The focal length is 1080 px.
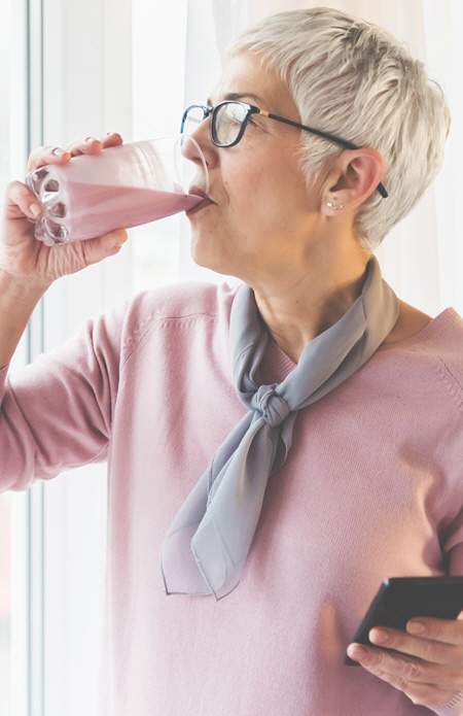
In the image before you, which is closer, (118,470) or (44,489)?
(118,470)

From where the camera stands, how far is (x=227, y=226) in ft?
4.36

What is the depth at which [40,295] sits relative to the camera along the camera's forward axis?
142 centimetres

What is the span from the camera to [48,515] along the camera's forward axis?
1.84 m

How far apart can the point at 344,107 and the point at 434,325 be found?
0.31 meters

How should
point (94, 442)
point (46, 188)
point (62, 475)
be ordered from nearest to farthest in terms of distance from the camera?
point (46, 188)
point (94, 442)
point (62, 475)

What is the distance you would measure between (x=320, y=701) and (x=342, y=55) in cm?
79

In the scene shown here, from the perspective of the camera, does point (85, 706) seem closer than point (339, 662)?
No

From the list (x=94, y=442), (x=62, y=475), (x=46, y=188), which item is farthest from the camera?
(x=62, y=475)

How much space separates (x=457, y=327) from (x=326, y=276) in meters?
0.19

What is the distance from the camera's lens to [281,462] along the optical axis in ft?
4.51

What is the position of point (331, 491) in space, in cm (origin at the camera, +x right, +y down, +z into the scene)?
(13, 17, 134)

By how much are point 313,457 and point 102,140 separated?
0.47 meters

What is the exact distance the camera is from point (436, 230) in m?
1.96

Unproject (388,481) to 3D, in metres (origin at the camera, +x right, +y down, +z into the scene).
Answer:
(0.19, 0.15, 1.33)

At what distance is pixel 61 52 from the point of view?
1.81m

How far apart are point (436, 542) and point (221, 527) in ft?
0.89

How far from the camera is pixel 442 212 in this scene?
201 cm

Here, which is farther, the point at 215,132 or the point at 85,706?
the point at 85,706

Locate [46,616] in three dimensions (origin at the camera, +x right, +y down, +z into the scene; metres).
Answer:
(-0.32, 0.45, 1.88)

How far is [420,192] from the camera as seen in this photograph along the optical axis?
146 cm

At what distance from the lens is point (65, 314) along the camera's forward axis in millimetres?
1835

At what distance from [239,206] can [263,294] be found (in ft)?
0.46
